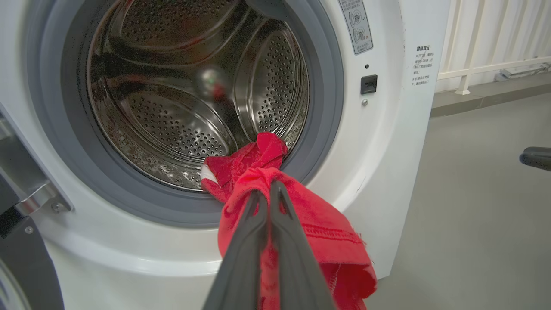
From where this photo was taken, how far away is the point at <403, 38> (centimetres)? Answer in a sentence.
From the lens, the point at <403, 38> is about 22.0 centimetres away.
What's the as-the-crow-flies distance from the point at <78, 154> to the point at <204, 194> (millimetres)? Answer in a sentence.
The real-world distance between the point at <78, 154> and the point at <204, 194> is approximately 157 millimetres.
